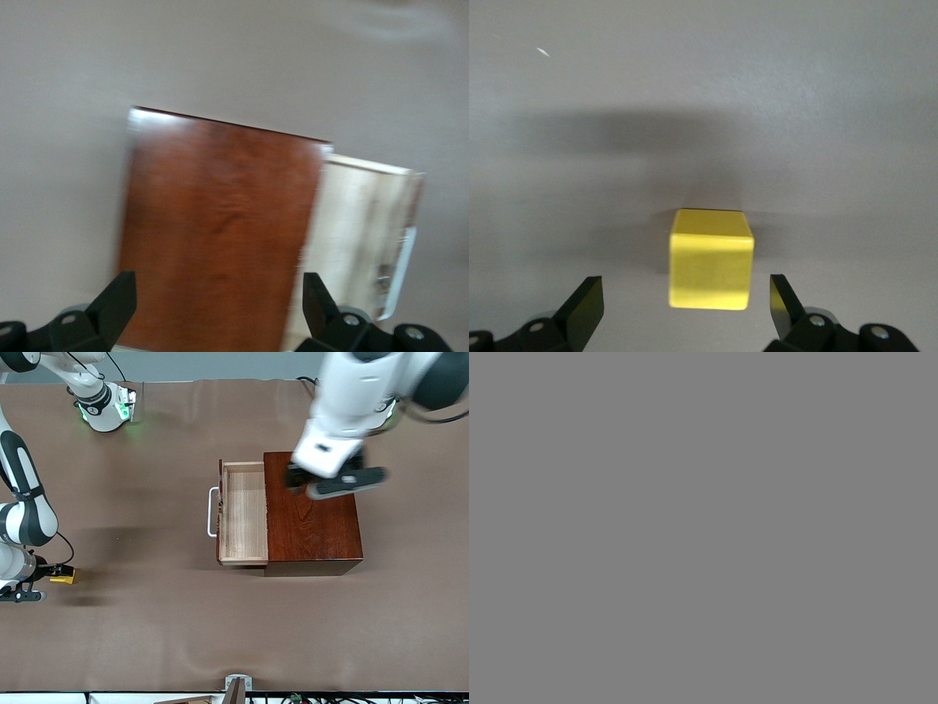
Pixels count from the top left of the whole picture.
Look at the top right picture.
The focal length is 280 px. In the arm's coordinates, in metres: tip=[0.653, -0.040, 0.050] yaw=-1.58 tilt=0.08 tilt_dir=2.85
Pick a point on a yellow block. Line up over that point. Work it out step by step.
Yellow block: at (711, 259)
Going straight down, the gripper lands at: (687, 274)
Error right in the image ≈ 0.015 m
Error up in the image ≈ 0.009 m
Image right, in the arm's axes = (cos(yaw), sin(yaw)) = (cos(-1.58), sin(-1.58)) = (-0.009, -1.000)
Image up, in the arm's axes = (-sin(yaw), cos(yaw)) = (1.000, -0.009)
Move = error right × image right + error up × image up = 0.015 × (-0.009, -1.000) + 0.009 × (1.000, -0.009) = (0.009, -0.015) m
Goal = tip + move = (0.653, -0.040) + (0.009, -0.015) = (0.662, -0.055) m
Length of the move = √(0.009² + (-0.015)²) = 0.017 m
Lined up before the move (within 0.02 m)? 0.017 < 0.02, so yes
